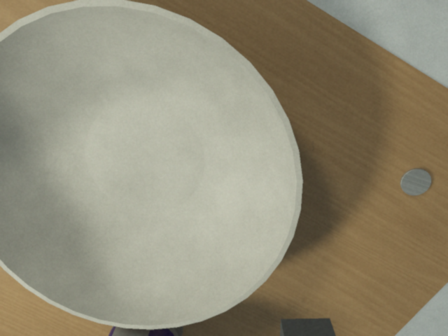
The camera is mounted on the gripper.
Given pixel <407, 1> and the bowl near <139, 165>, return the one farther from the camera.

bowl near <139, 165>

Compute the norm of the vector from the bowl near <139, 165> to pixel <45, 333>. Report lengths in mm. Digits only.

175

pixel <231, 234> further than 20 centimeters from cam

Yes

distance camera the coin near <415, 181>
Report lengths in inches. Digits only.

10.1

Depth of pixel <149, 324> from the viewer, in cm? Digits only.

25.5

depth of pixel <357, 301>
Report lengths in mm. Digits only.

297

